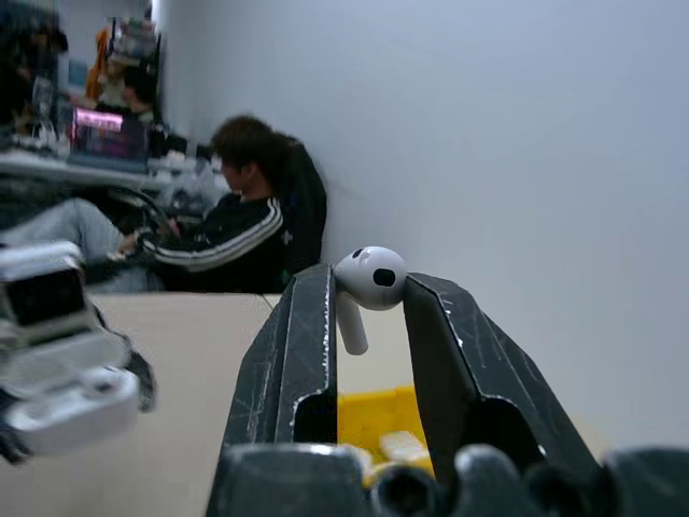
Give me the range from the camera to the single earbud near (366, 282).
3.8 in, roughly.
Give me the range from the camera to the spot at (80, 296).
9.4 in, roughly.
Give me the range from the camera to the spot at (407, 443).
19.0 in, roughly.
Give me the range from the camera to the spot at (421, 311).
3.3 in, roughly.
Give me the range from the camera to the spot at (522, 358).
2.5 in, roughly.
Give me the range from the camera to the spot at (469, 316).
2.8 in, roughly.
